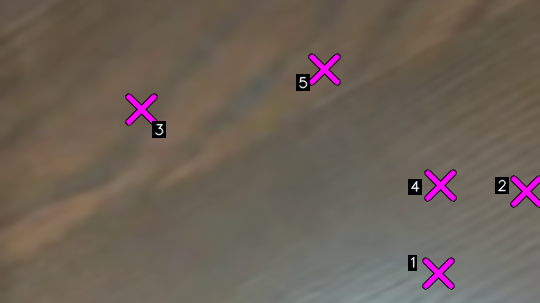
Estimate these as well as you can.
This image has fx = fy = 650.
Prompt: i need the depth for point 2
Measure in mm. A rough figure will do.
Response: 239mm.

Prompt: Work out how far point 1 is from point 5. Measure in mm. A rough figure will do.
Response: 93mm.

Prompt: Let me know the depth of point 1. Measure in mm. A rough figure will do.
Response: 253mm.

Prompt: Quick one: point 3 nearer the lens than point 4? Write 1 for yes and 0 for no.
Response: 0

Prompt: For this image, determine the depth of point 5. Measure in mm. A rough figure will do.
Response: 264mm.

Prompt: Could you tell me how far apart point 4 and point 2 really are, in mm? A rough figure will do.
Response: 34mm.

